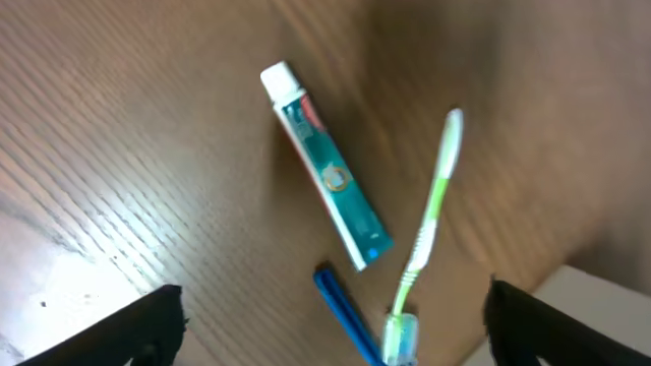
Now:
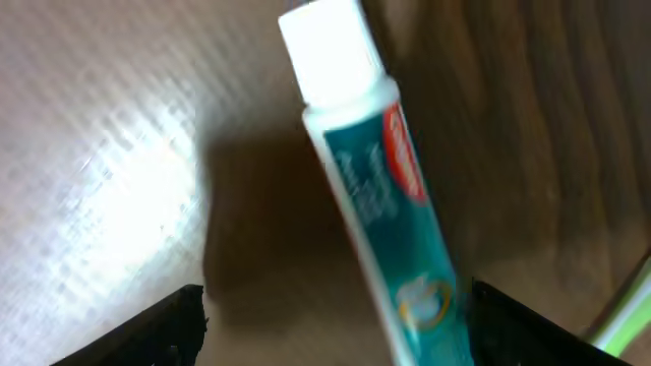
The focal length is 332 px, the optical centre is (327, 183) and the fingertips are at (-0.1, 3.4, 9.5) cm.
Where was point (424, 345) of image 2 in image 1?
[340, 201]
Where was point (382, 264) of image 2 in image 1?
[311, 158]
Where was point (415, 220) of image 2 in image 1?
[321, 137]
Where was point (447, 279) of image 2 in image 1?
[342, 168]
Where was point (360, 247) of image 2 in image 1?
[301, 151]
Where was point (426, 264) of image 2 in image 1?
[330, 157]
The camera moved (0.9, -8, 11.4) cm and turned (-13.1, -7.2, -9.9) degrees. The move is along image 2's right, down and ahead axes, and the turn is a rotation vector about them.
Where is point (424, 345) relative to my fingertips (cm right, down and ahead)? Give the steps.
Same point in image 1: (340, 201)
Lens distortion: small
Without the rotation = (340, 201) rotated by (13.1, 7.2, 9.9) degrees = (386, 130)
Shift in y = 130 - 345 = -215 px
Pixels from centre = 130 - 183 = -53 px
Depth = (focal length * move down - pixels from centre * move ahead) / shift = (332 * (-8) - (-53) * 11.4) / (-215) = (-2656 - (-604.2)) / (-215) = -2051.8 / (-215) = 9.5 cm
Right of the camera = (x - centre x) * depth / focal length = (424 - 327) * 9.5 / 332 = 2.8 cm
Down from the camera = (y - centre y) * depth / focal length = (345 - 183) * 9.5 / 332 = 4.6 cm
From the fingertips = (right, down, depth) - fingertips = (2.8, 4.6, 9.5) - (-0.1, 3.4, 9.5) = (2.9, 1.2, 0.0) cm
Is that point where the fingertips would close? maybe
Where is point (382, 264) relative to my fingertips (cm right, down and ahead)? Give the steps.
Same point in image 1: (311, 158)
Lens distortion: small
Without the rotation = (311, 158) rotated by (13.1, 7.2, 9.9) degrees = (365, 80)
Shift in y = 80 - 264 = -184 px
Pixels from centre = 80 - 183 = -103 px
Depth = (focal length * move down - pixels from centre * move ahead) / shift = (332 * (-8) - (-103) * 11.4) / (-184) = (-2656 - (-1174.2)) / (-184) = -1481.8 / (-184) = 8.1 cm
Right of the camera = (x - centre x) * depth / focal length = (382 - 327) * 8.1 / 332 = 1.3 cm
Down from the camera = (y - centre y) * depth / focal length = (264 - 183) * 8.1 / 332 = 2.0 cm
From the fingertips = (right, down, depth) - fingertips = (1.3, 2.0, 8.1) - (-0.1, 3.4, 9.5) = (1.4, -1.4, -1.4) cm
Is that point where the fingertips would close? no
